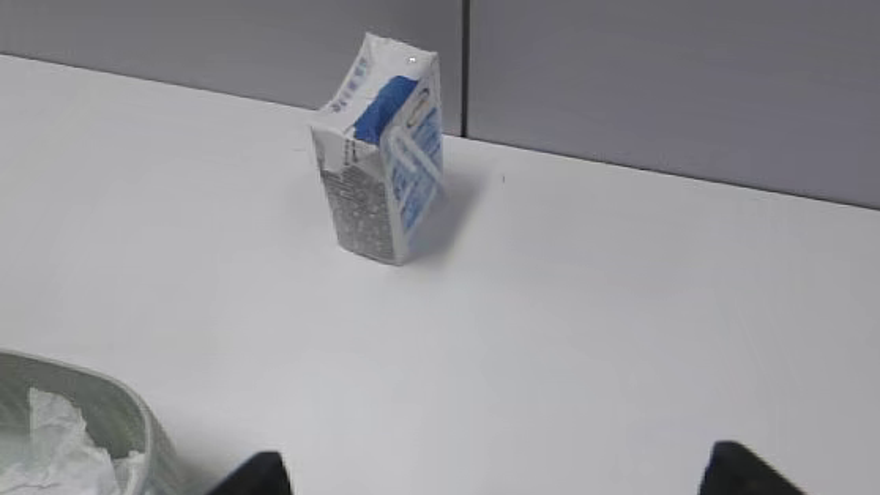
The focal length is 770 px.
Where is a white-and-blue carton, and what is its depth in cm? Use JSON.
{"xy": [384, 153], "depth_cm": 35.2}
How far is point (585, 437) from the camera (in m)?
0.395
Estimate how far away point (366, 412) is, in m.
0.395
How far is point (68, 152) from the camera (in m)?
0.459
